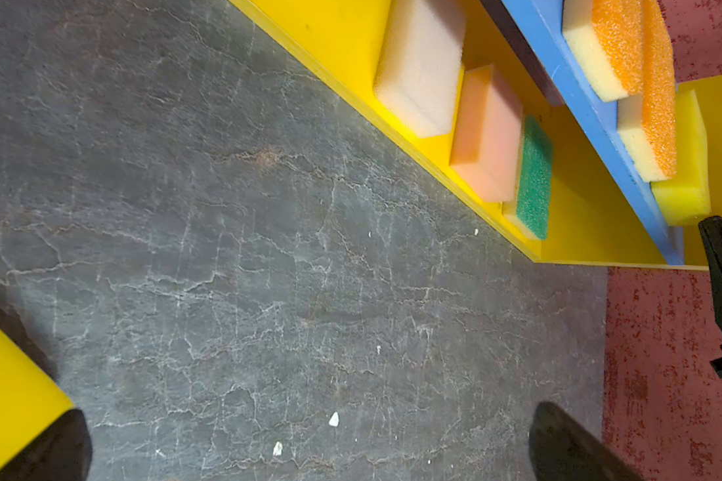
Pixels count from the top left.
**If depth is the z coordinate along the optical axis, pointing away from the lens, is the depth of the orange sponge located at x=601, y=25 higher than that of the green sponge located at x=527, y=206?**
no

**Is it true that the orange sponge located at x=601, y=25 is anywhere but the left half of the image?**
yes

